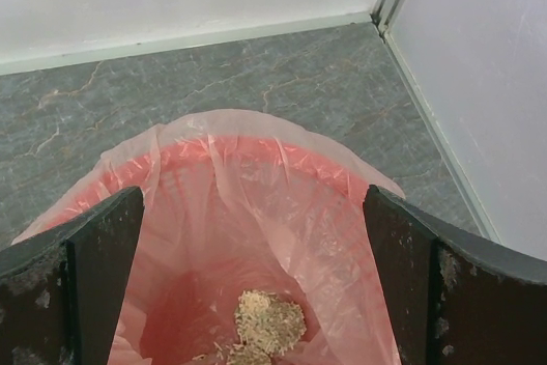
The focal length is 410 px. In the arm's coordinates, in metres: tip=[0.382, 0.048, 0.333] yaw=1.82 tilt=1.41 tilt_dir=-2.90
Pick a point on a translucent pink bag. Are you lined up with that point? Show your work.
Translucent pink bag: pixel (253, 198)
Spot straight below the gripper: (237, 317)
Error right in the picture ≈ 0.007 m
Error up in the picture ≈ 0.050 m
Picture right, in the arm's axes = (cos(yaw), sin(yaw)) = (cos(1.82), sin(1.82)) = (-0.247, 0.969)
Picture up, in the arm's axes = (-sin(yaw), cos(yaw)) = (-0.969, -0.247)
Move = error right * picture right + error up * picture up = 0.007 * (-0.247, 0.969) + 0.050 * (-0.969, -0.247) = (-0.050, -0.006) m
New position = tip + move = (0.382, 0.048) + (-0.050, -0.006) = (0.332, 0.042) m
Distance to move = sqrt((-0.050)^2 + (-0.006)^2) = 0.050 m
Lined up (within 0.02 m)? 0.050 >= 0.02, so no
